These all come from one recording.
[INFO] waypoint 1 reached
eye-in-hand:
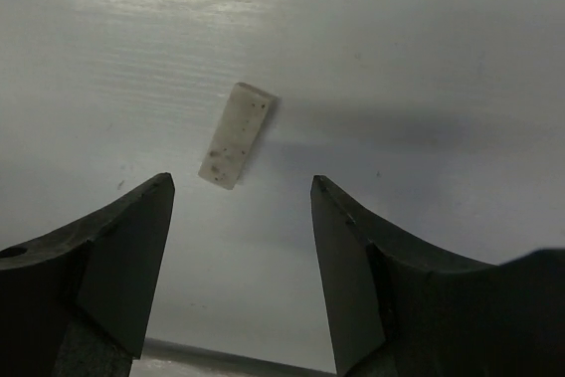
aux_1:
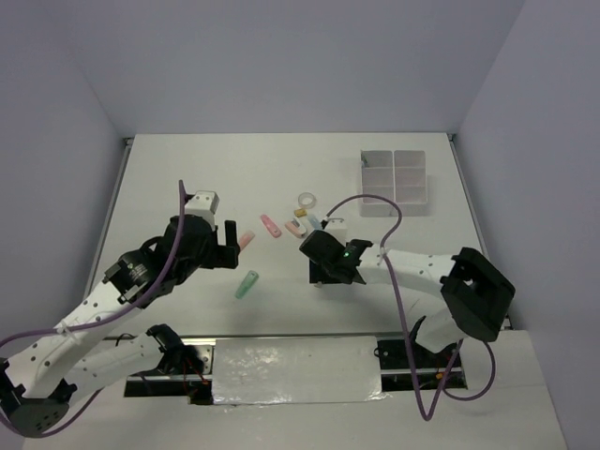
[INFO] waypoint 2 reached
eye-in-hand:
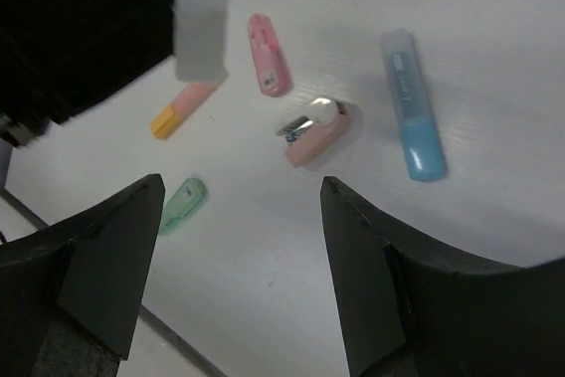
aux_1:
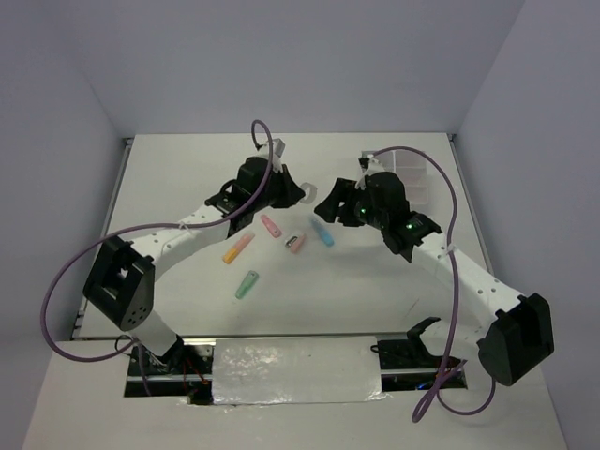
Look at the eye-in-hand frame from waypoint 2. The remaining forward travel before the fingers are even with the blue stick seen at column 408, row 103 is 125 mm.
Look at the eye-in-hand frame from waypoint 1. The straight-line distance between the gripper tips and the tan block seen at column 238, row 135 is 58 mm.
